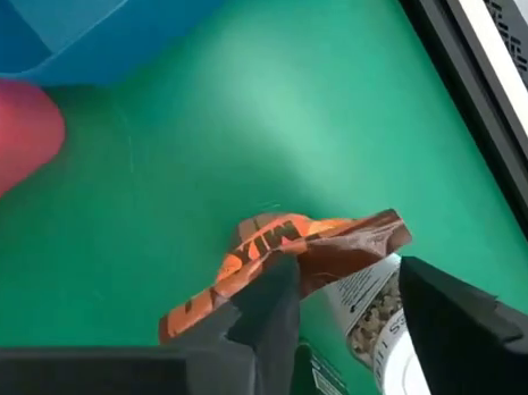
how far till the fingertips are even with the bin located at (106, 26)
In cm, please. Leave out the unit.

5.0

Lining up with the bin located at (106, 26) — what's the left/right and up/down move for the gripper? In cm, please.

left 8.7, up 7.0

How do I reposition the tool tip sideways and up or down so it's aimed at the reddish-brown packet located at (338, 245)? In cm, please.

left 0.5, up 1.0

